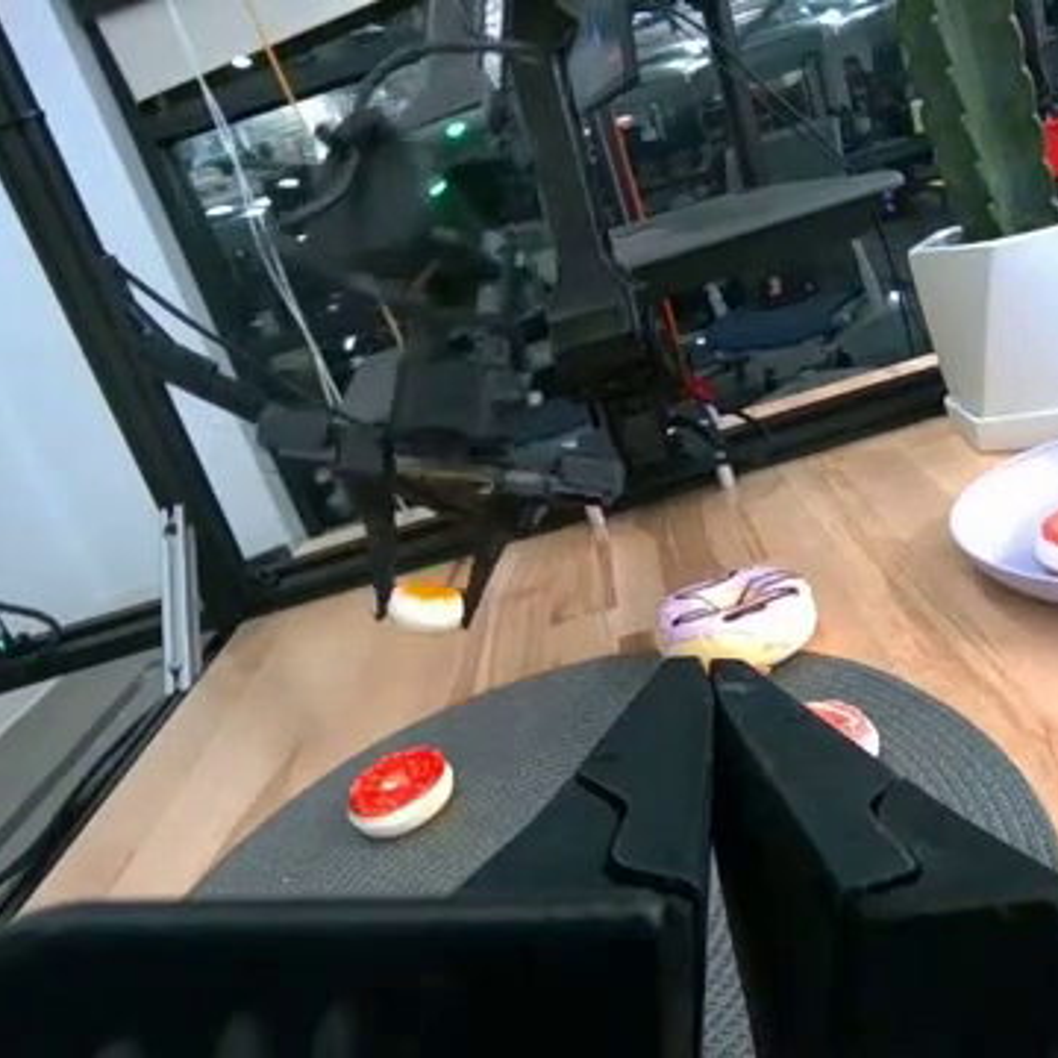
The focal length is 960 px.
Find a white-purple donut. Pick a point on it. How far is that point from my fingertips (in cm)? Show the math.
Where the fingertips would meet: at (718, 696), depth ≈ 10.9 cm
White-purple donut: at (742, 618), depth ≈ 47.0 cm
Ahead = object depth − fingertip depth = 47.0 − 10.9 = 36.1 cm
Right of the fingertips ≈ 4.6 cm
Down from the fingertips ≈ 2.3 cm
Straight-line distance = √(ahead² + right² + down²) = √(36.1² + 4.6² + 2.3²) = 36.5 cm
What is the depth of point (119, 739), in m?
0.636
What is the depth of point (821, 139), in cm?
332.2
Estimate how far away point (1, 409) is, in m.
2.854
